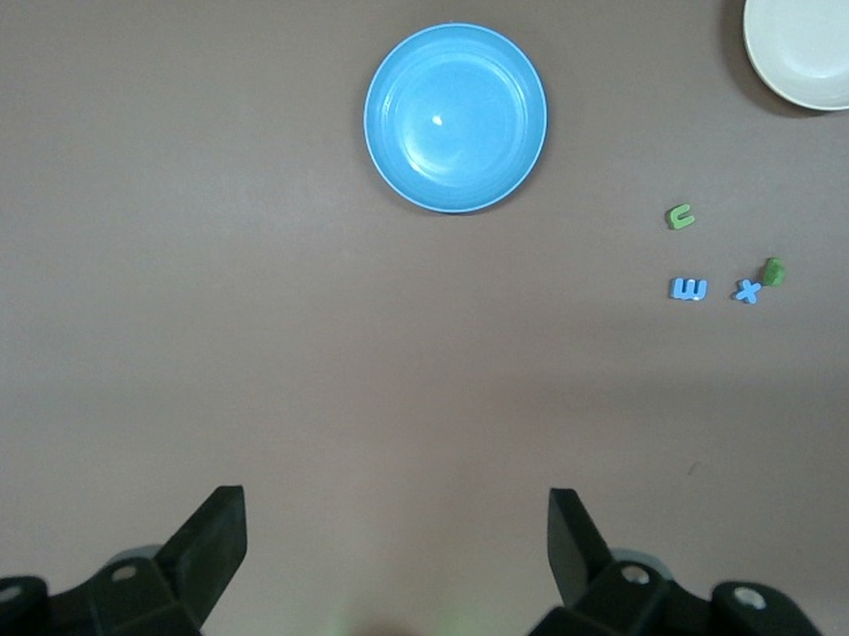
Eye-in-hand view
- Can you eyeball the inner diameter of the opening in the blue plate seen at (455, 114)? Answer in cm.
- About 18.7 cm
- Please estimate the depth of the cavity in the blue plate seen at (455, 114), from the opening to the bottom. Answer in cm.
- About 1.8 cm
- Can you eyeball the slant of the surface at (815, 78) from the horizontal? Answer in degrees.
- About 9 degrees
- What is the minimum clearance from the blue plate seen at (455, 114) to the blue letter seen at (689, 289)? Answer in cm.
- About 21.1 cm
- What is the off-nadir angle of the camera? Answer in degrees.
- About 8 degrees
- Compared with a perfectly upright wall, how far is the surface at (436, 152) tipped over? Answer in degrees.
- About 89 degrees
